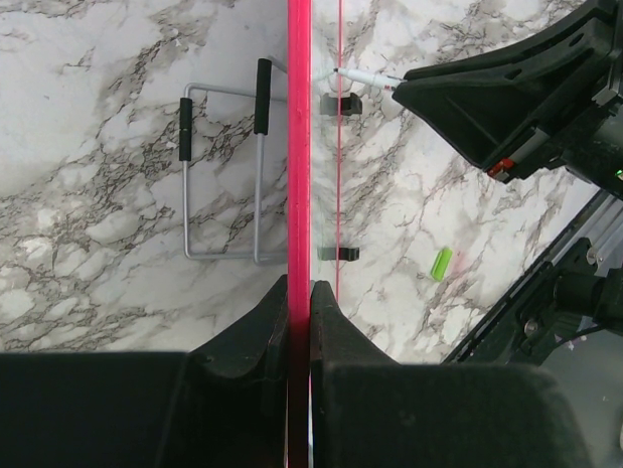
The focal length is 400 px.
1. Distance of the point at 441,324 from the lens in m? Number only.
0.507
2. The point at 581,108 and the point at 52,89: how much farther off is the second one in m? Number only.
0.091
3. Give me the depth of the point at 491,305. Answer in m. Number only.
0.550
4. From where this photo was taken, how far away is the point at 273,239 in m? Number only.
0.391
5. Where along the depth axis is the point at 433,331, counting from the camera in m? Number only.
0.502
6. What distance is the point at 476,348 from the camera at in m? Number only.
0.544
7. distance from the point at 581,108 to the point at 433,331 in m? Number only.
0.350
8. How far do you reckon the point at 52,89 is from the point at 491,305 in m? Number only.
0.558
